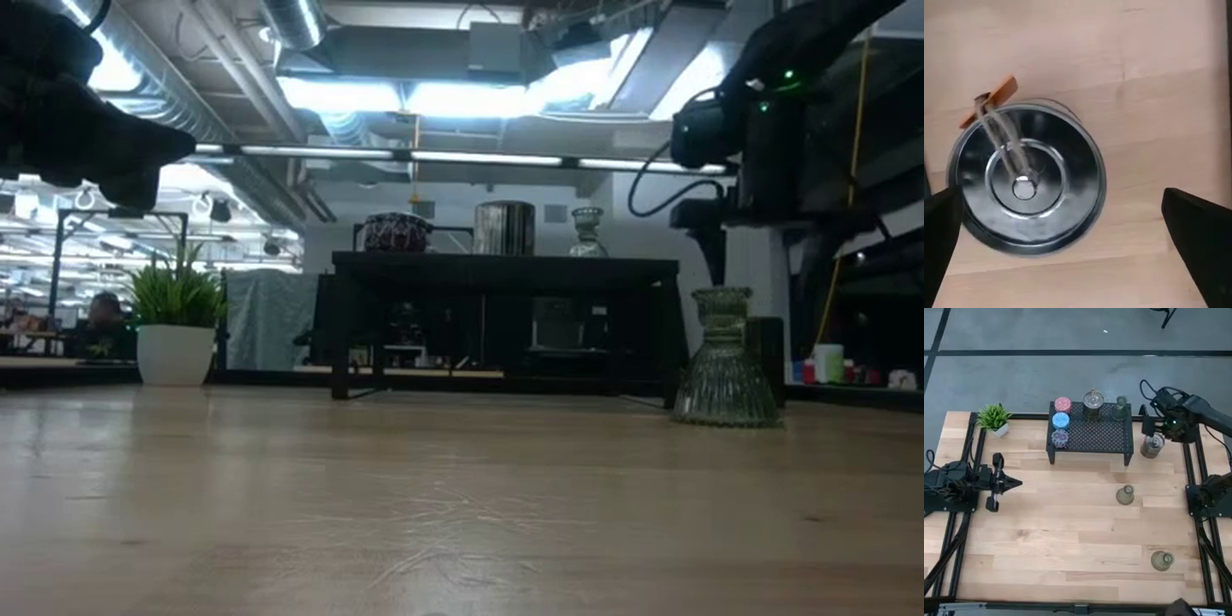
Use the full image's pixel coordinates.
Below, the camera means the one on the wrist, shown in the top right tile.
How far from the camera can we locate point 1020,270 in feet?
0.781

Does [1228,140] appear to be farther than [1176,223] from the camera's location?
Yes

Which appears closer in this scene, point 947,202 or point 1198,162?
point 947,202

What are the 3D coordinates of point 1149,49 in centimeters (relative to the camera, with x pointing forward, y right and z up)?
(20.9, 5.1, 7.6)

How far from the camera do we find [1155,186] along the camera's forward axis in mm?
231

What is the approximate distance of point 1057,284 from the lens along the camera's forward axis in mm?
243

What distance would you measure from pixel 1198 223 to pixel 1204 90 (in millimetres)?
154

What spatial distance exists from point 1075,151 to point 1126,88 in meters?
0.101

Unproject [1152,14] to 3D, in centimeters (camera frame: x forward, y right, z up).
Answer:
(20.5, 5.2, 9.9)

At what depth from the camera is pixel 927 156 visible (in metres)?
0.212

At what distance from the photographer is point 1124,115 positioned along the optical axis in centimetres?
21.7

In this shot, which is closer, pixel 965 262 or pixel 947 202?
pixel 947 202

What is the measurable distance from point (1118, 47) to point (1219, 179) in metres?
0.129

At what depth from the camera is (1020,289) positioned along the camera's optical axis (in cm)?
24.2

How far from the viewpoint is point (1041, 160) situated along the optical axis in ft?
0.430

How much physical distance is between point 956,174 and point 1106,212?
136mm

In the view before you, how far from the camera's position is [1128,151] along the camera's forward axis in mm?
223
